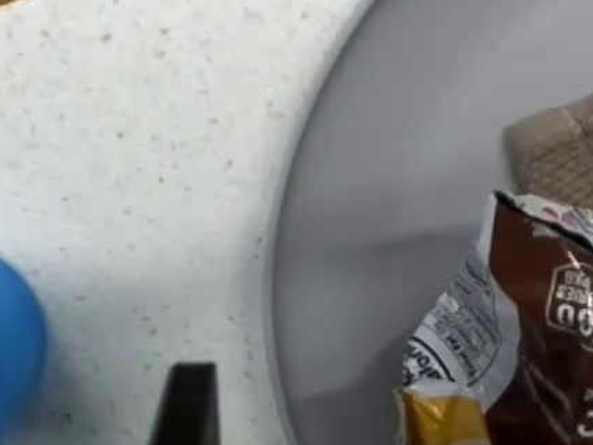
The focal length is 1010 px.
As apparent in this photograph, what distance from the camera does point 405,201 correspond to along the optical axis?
27.4 centimetres

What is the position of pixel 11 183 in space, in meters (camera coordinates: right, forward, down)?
(-0.083, 0.296, -0.011)

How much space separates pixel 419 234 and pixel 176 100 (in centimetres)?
7.7

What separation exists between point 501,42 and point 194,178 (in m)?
0.092

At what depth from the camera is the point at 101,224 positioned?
29.4 cm

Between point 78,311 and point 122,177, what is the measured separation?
44 millimetres

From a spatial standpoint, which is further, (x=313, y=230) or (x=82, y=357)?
(x=82, y=357)

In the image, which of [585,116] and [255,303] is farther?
[255,303]

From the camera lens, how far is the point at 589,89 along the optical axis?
0.262 metres

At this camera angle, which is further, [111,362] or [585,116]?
[111,362]

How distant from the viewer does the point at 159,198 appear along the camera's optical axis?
29.0cm

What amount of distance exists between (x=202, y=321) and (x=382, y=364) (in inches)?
2.14

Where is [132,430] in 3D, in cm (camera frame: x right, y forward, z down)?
(-5.1, 30.8, 6.4)

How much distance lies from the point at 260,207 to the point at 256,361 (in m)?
0.046

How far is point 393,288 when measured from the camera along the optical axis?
0.919 ft

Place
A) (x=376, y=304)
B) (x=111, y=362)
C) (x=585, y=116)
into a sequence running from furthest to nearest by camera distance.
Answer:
(x=111, y=362), (x=376, y=304), (x=585, y=116)

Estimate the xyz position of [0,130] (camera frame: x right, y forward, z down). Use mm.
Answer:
(-85, 293, -26)

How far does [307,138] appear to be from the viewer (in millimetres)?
265

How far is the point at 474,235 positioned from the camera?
0.904 feet

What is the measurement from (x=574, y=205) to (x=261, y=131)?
8.6cm

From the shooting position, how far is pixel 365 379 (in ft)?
0.936

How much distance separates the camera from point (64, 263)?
0.299 m

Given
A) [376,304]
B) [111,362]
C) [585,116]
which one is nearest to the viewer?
[585,116]
